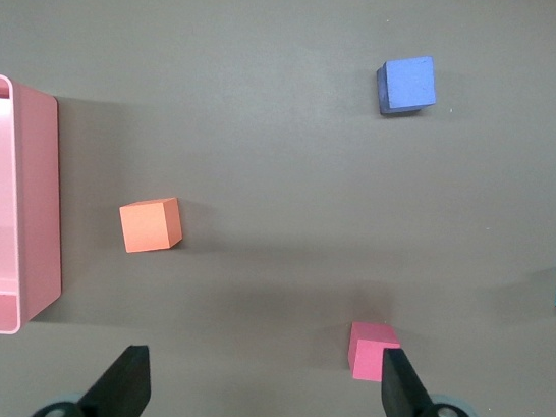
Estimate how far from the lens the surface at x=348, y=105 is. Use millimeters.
552 mm
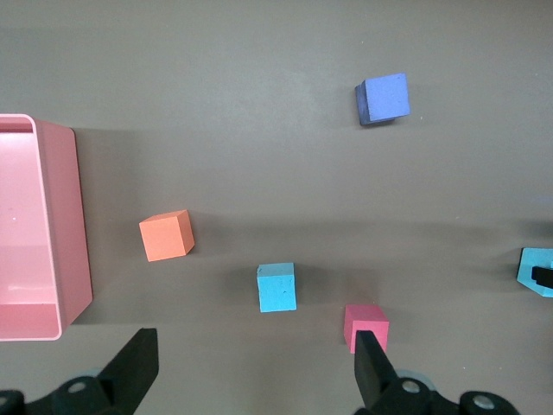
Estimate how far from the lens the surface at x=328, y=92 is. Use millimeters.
531 mm
